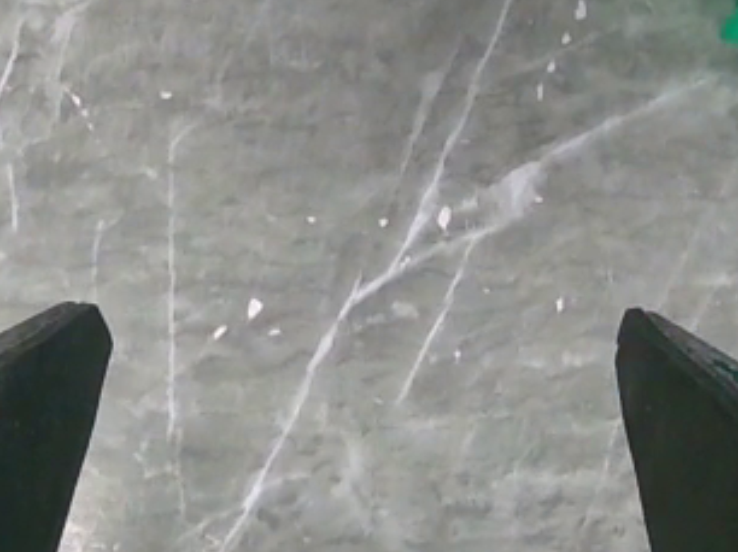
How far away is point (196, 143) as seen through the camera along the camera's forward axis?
29.4 centimetres

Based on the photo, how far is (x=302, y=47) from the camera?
11.63 inches

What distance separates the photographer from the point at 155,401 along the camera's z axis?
30.0cm

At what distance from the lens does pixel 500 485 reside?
0.319 metres

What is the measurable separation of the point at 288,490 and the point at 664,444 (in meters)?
0.196

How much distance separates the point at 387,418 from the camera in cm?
31.1

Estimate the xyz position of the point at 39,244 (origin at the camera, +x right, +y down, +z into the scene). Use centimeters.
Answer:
(-10.0, -1.0, 29.1)

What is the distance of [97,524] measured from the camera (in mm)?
302

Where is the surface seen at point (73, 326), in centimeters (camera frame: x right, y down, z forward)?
(-4.4, 0.7, 14.3)

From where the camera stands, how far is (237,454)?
30.6cm

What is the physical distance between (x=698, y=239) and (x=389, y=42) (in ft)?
0.410

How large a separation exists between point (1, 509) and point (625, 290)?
240 mm

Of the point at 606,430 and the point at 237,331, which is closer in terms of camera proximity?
the point at 237,331

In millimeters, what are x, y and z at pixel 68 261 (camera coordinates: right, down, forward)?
(-92, -5, 292)

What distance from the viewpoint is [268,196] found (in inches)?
11.76

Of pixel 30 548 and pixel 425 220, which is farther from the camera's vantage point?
pixel 425 220

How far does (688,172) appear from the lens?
31.7 centimetres

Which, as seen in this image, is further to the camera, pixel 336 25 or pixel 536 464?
pixel 536 464

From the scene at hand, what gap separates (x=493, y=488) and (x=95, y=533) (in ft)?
0.420

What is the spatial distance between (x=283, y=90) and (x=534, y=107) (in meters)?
0.082

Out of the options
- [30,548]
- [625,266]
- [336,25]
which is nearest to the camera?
[30,548]

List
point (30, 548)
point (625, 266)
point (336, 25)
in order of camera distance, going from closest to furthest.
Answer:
1. point (30, 548)
2. point (336, 25)
3. point (625, 266)

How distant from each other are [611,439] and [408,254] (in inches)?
3.74
